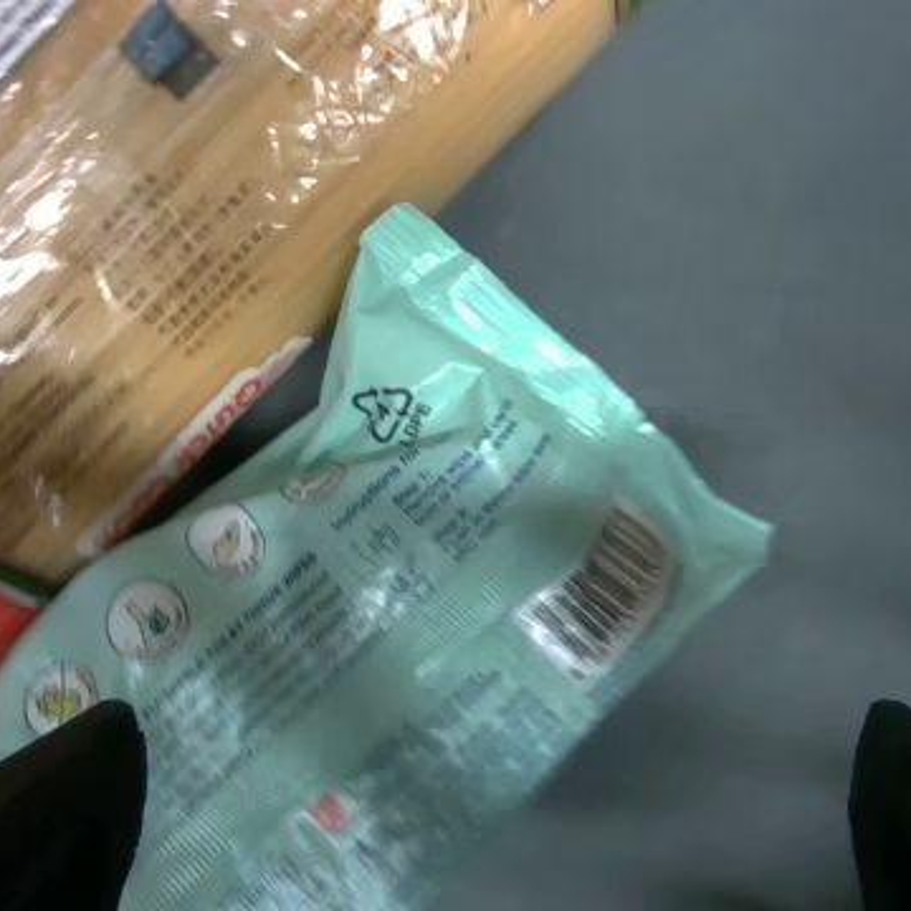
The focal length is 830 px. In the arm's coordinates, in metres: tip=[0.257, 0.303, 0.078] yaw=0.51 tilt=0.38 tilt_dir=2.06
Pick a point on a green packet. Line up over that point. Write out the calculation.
Green packet: pixel (388, 618)
Going straight down, the gripper lands at: (476, 654)
Error right in the image ~ -0.014 m
Error up in the image ~ 0.006 m
Image right, in the arm's axes = (cos(yaw), sin(yaw)) = (cos(0.51), sin(0.51)) = (0.873, 0.488)
Image up, in the arm's axes = (-sin(yaw), cos(yaw)) = (-0.488, 0.873)
Move = error right * image right + error up * image up = -0.014 * (0.873, 0.488) + 0.006 * (-0.488, 0.873) = (-0.015, -0.002) m
New position = tip + move = (0.257, 0.303) + (-0.015, -0.002) = (0.242, 0.301) m
Length of the move = sqrt((-0.015)**2 + (-0.002)**2) = 0.015 m
Lined up to begin with (within 0.02 m)? 0.015 < 0.02, so yes
